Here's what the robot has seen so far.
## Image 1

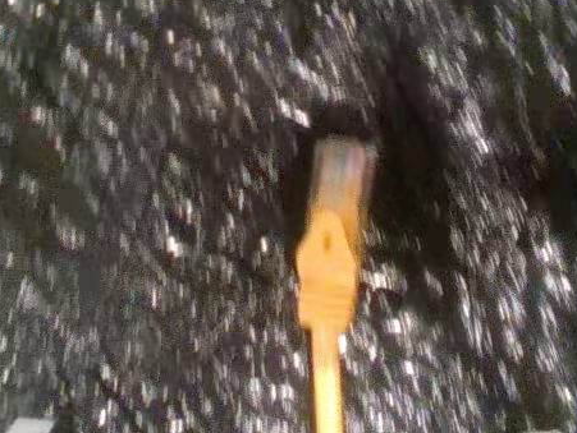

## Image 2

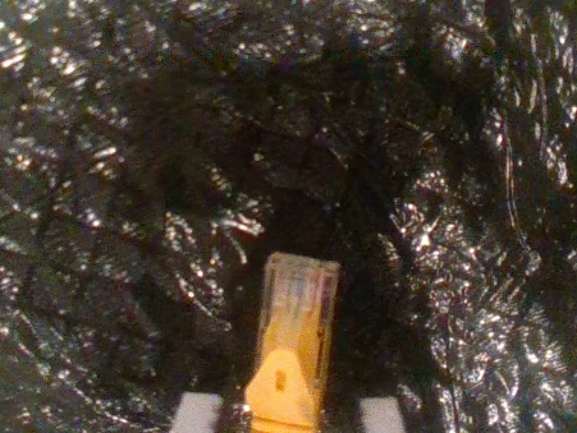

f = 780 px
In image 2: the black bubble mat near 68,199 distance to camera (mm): 133
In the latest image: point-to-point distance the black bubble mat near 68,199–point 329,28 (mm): 52
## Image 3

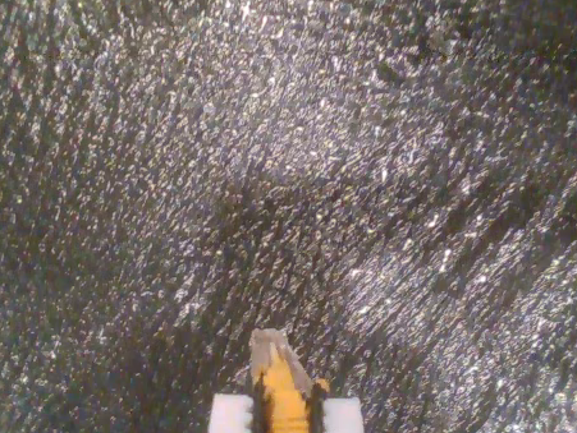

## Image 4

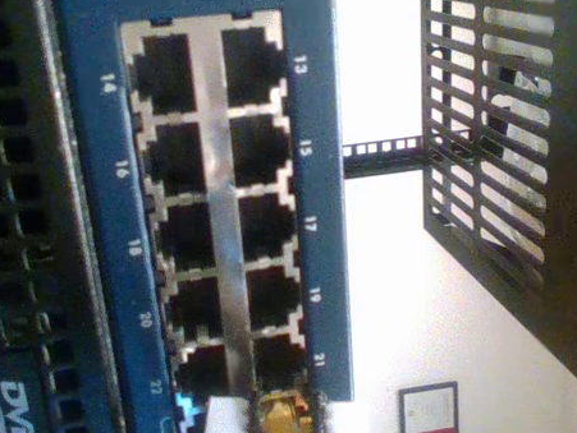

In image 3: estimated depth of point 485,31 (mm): 337
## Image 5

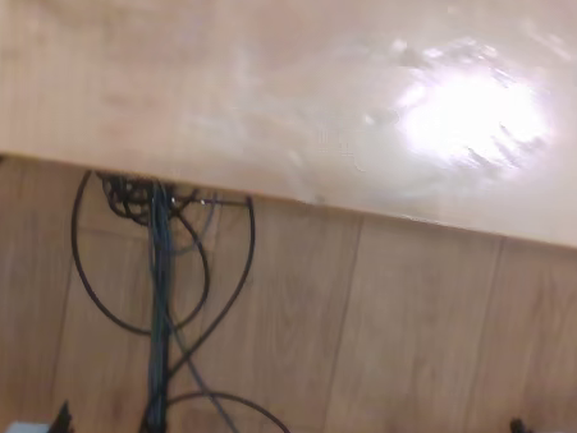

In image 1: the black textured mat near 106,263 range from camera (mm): 156
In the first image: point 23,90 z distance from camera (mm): 143
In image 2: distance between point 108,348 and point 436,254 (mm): 63
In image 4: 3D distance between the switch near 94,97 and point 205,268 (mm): 35
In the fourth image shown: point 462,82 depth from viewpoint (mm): 495
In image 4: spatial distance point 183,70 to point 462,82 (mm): 394
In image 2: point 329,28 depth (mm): 130
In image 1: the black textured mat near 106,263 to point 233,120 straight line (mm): 38
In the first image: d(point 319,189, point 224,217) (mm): 20
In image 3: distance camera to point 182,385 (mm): 332
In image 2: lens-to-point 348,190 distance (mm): 139
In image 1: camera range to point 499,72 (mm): 164
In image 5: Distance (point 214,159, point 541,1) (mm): 119
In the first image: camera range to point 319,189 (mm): 154
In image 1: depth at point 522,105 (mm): 168
